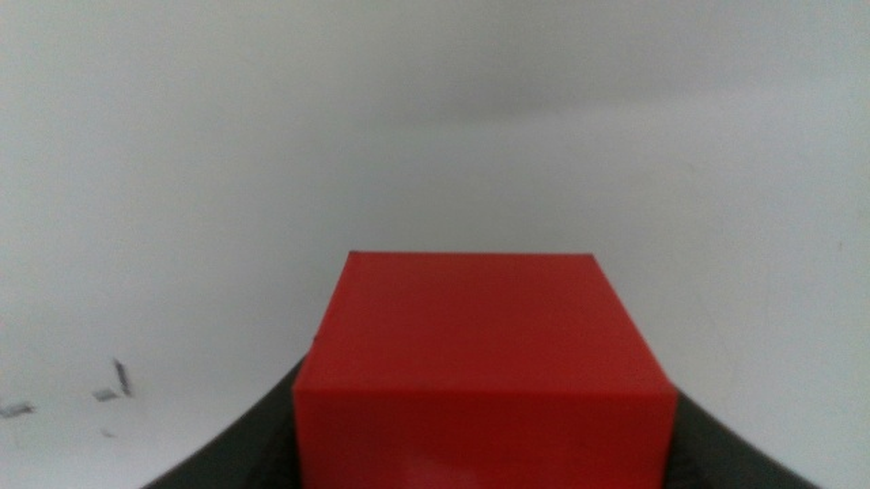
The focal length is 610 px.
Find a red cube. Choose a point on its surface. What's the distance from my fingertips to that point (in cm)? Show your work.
Where the fingertips would meet: at (469, 407), depth ~ 11.9 cm
Red cube: at (483, 367), depth ~ 9.3 cm
Ahead = object depth - fingertip depth = 9.3 - 11.9 = -2.6 cm
Right of the fingertips ~ 0.1 cm
Down from the fingertips ~ -1.3 cm
Total distance = sqrt(ahead**2 + right**2 + down**2) = sqrt((-2.6)**2 + 0.1**2 + (-1.3)**2) = 2.9 cm
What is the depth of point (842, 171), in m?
0.201
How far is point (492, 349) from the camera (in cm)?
9.8
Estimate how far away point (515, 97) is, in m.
0.194
